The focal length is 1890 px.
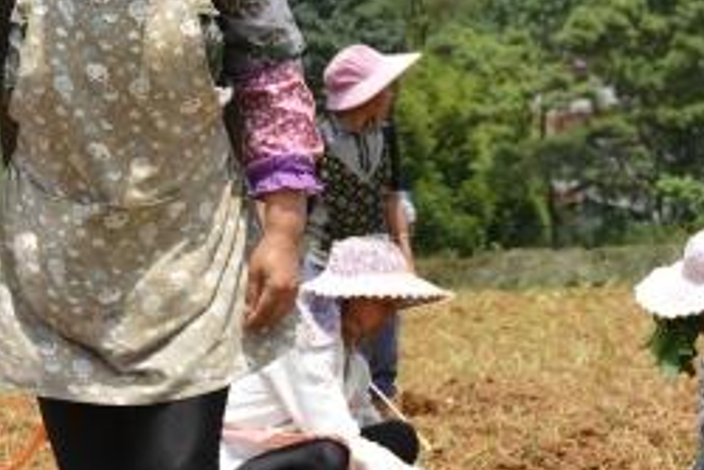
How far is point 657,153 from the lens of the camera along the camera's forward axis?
107 ft

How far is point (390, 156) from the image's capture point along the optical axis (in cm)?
654

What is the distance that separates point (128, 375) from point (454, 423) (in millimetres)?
4042

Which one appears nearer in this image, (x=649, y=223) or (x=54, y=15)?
(x=54, y=15)

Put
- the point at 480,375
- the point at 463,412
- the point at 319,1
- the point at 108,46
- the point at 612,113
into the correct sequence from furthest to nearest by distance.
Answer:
1. the point at 319,1
2. the point at 612,113
3. the point at 480,375
4. the point at 463,412
5. the point at 108,46

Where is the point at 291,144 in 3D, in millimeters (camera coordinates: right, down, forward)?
(-104, -155, 3270)

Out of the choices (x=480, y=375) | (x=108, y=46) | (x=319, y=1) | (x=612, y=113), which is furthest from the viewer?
(x=319, y=1)

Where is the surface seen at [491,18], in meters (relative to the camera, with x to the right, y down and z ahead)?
(3.50, -5.49, 48.48)

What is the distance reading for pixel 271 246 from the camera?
10.6ft

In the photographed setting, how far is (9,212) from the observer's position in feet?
10.5

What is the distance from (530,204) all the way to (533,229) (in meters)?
1.14

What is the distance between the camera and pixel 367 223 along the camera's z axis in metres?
6.38

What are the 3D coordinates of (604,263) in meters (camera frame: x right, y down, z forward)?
(2.51, 0.28, 19.30)

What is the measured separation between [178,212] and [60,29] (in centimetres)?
36

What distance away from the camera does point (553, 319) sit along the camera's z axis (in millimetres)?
13016

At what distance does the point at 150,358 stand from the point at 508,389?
496cm

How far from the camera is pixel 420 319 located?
1343cm

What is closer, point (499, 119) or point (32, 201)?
point (32, 201)

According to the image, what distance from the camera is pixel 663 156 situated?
32.9 metres

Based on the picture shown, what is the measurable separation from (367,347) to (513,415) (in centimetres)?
100

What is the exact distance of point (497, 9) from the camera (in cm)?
4846

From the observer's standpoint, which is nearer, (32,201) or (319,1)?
(32,201)

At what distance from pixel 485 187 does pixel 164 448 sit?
28163 mm
